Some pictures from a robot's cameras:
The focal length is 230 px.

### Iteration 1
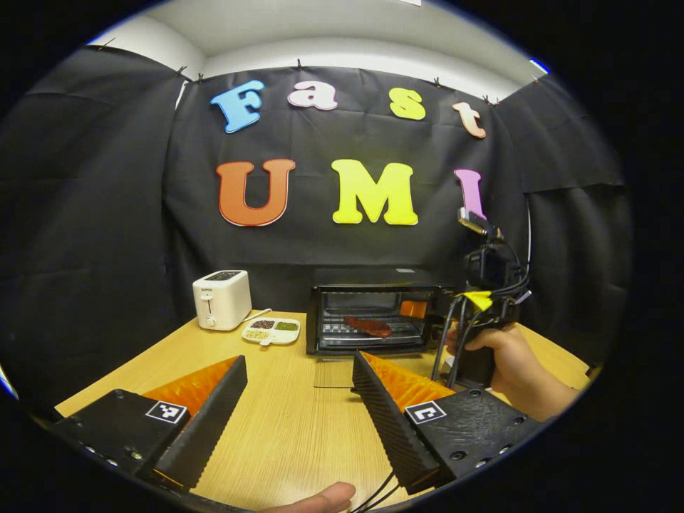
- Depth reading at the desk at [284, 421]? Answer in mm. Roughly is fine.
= 256
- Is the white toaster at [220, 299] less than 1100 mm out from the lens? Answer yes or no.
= Yes.
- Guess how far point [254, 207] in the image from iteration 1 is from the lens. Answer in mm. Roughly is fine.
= 761

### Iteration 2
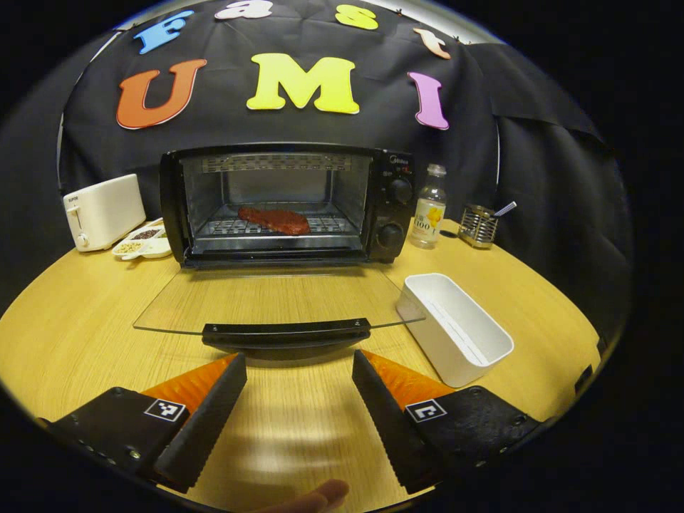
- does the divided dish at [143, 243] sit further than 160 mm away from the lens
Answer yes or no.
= Yes.
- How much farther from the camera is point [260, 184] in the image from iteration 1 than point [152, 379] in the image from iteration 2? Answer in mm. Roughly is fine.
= 633
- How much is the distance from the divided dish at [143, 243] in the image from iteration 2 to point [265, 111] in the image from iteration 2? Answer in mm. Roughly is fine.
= 515
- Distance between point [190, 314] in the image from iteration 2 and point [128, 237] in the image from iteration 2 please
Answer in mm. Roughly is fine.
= 323
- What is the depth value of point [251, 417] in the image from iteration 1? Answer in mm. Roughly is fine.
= 250
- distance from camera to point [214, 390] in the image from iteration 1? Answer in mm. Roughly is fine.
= 80
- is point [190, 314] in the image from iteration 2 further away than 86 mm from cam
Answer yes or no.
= Yes.
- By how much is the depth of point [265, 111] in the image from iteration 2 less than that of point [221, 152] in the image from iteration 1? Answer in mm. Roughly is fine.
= 202
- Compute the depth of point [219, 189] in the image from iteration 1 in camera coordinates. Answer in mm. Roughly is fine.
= 723
